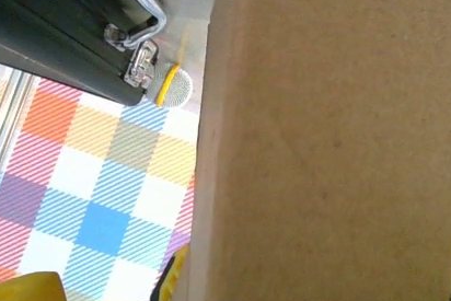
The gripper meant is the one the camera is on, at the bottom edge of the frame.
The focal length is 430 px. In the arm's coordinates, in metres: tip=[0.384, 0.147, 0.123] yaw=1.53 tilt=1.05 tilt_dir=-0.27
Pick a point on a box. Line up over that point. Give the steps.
Box: pixel (354, 140)
Going straight down, the gripper lands: above the image
Gap right in the image ≈ 0.006 m
Gap up in the image ≈ 0.028 m (as if seen from straight overhead; perspective puts the point's pixel below the landing spot)
Image right, in the arm's axes = (cos(yaw), sin(yaw)) = (cos(1.53), sin(1.53)) = (0.041, 0.999)
Image up, in the arm's axes = (-sin(yaw), cos(yaw)) = (-0.999, 0.041)
Move = gap right × image right + gap up × image up = 0.006 × (0.041, 0.999) + 0.028 × (-0.999, 0.041) = (-0.028, 0.007) m
Goal = tip + move = (0.384, 0.147) + (-0.028, 0.007) = (0.356, 0.154) m
Length of the move = √((-0.028)² + 0.007²) = 0.029 m
Lined up to begin with (within 0.02 m)? 0.029 ≥ 0.02, so no
